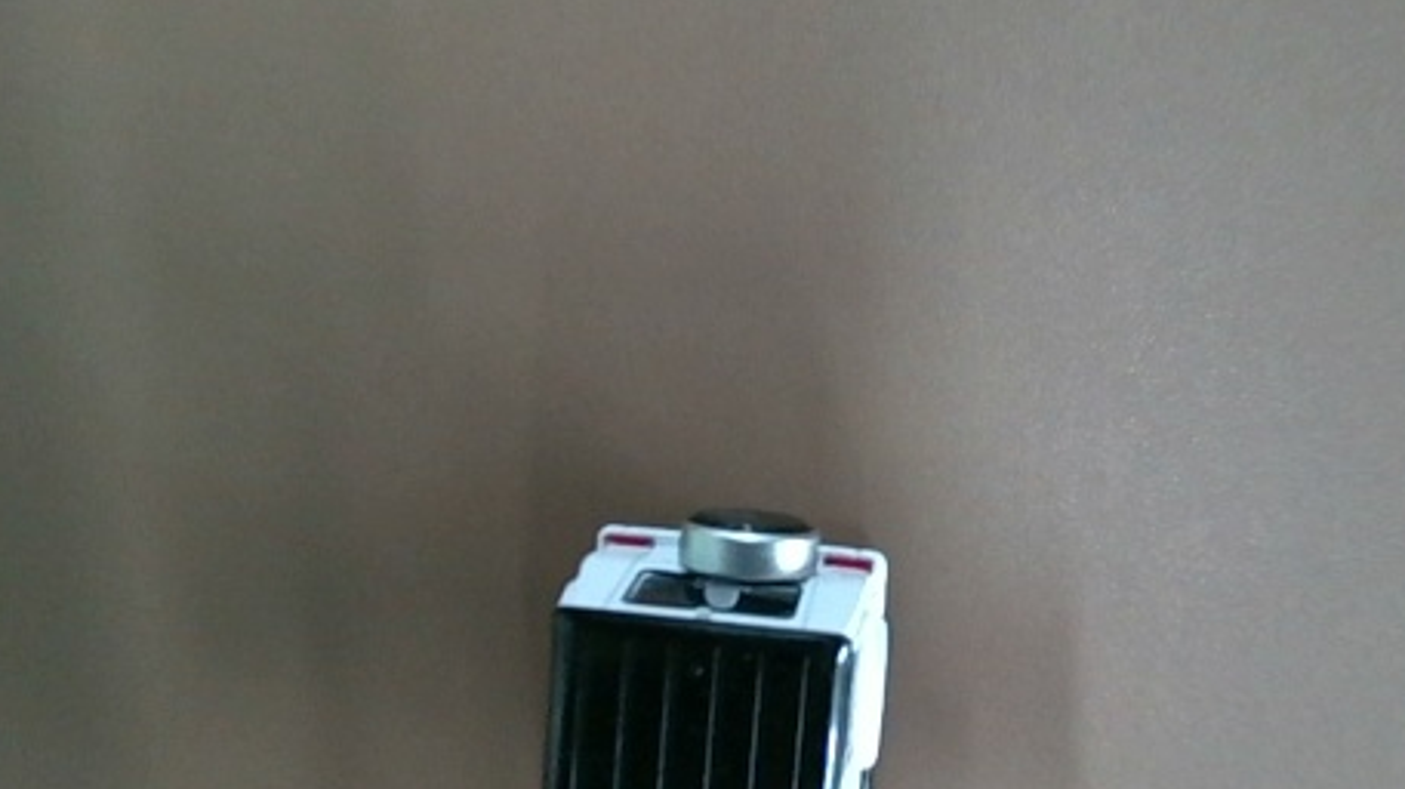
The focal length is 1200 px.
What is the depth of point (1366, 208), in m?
0.21
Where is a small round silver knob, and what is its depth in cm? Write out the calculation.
Pixel: (725, 543)
Opposite edges: (682, 545), (818, 545)
Span in the image = 818 - 682 = 136 px
True span ≈ 2.0 cm
Distance = focal length × true span / span in the image = 1200 × 2.0 / 136 = 17.6 cm
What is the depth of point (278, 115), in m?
0.22
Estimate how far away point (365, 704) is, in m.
0.23
